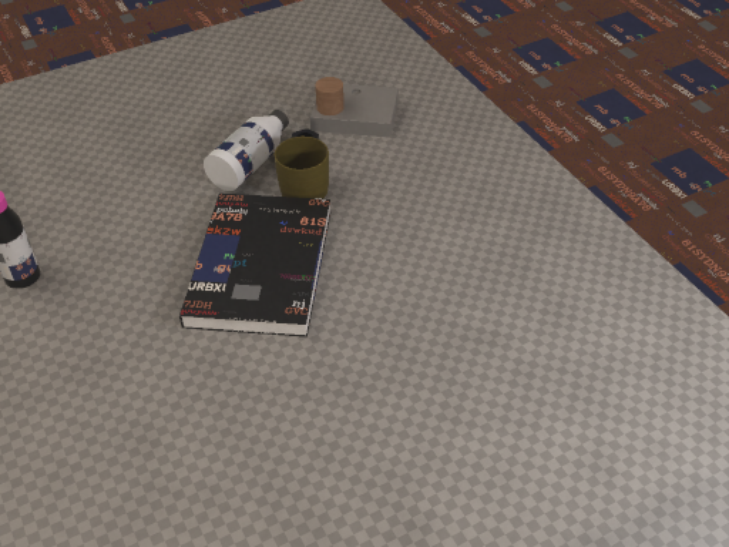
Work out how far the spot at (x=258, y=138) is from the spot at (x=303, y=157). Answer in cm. 6.7 cm
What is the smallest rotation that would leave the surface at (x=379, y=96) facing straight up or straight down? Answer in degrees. 0 deg
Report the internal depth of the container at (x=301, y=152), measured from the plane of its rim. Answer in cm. 6.0 cm
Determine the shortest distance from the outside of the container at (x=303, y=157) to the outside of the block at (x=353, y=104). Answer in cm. 9.7 cm
